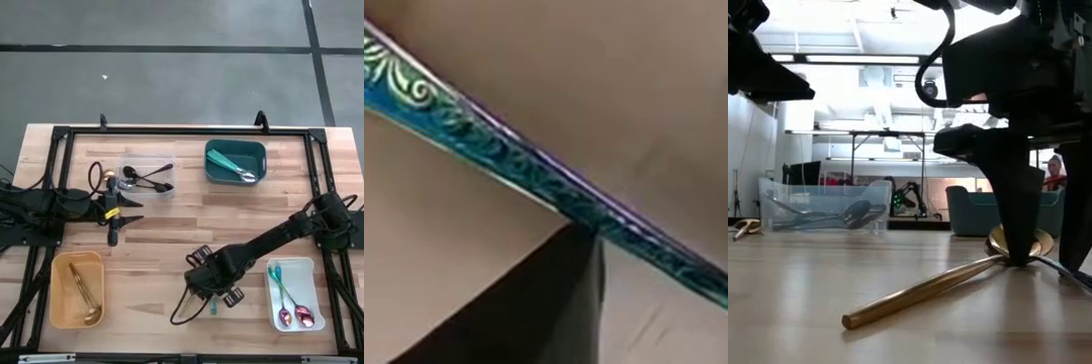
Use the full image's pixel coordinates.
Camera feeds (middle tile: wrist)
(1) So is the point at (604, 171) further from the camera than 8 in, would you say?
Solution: Nope.
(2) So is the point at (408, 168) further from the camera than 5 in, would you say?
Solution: Nope.
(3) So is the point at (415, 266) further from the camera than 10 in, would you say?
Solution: Nope.
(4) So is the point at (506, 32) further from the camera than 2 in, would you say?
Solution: Yep.
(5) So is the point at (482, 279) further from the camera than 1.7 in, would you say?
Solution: Yep.
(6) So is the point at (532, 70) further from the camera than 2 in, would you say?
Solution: Yep.
